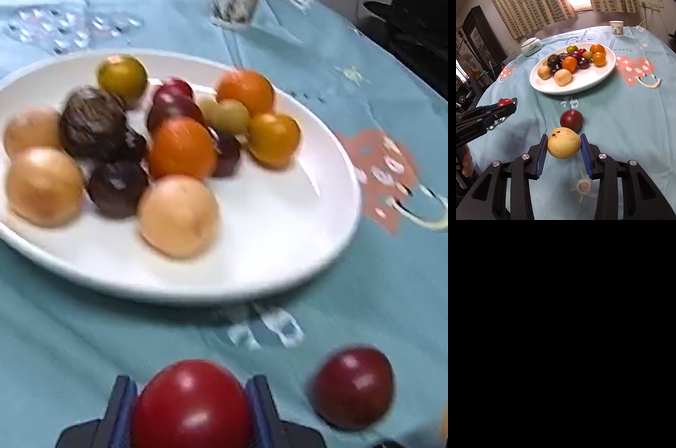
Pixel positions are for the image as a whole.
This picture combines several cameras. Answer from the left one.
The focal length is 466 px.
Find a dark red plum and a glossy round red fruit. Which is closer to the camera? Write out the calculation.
Dark red plum: pixel (351, 399), depth ≈ 18.8 cm
Glossy round red fruit: pixel (190, 423), depth ≈ 10.0 cm
Comparison: 10.0 < 18.8
Closer to the camera: glossy round red fruit
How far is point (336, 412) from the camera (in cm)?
19.1
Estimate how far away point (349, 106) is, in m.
0.430
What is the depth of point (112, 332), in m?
0.218
